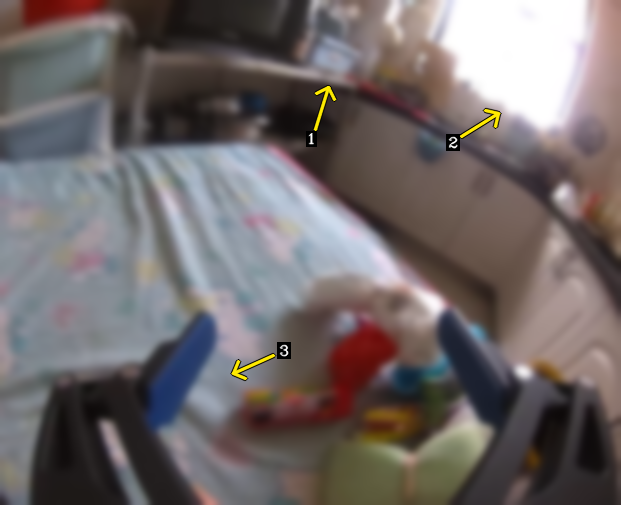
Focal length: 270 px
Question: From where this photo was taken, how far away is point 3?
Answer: Estimated at 9.0 inches.

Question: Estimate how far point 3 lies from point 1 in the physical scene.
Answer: I'd say 60.6 inches.

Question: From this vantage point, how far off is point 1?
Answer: Close to 52.8 inches.

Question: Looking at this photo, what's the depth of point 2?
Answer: Maybe 52.5 inches.

